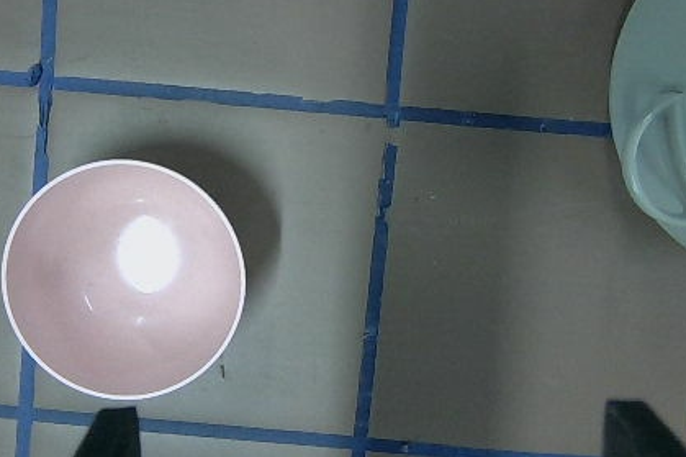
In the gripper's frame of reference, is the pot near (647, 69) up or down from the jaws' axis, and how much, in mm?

Move 73 mm up.

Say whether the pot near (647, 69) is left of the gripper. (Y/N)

N

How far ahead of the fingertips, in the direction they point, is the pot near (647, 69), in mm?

Still 292 mm.

